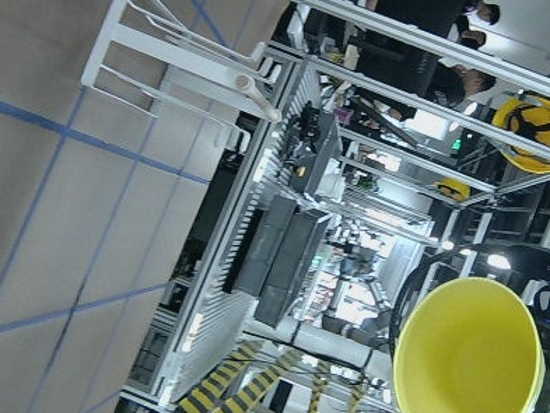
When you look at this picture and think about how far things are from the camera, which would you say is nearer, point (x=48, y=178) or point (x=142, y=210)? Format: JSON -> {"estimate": "point (x=48, y=178)"}
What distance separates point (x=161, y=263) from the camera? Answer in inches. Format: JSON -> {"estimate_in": 52.7}
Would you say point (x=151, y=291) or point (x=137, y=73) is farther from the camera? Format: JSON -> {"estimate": "point (x=151, y=291)"}
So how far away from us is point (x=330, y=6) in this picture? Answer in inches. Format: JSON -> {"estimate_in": 56.8}
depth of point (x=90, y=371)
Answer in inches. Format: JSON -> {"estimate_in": 46.1}
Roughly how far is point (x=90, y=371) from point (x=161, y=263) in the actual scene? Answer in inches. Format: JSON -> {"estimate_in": 10.1}
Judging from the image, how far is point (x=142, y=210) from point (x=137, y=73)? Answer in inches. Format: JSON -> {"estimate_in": 11.7}
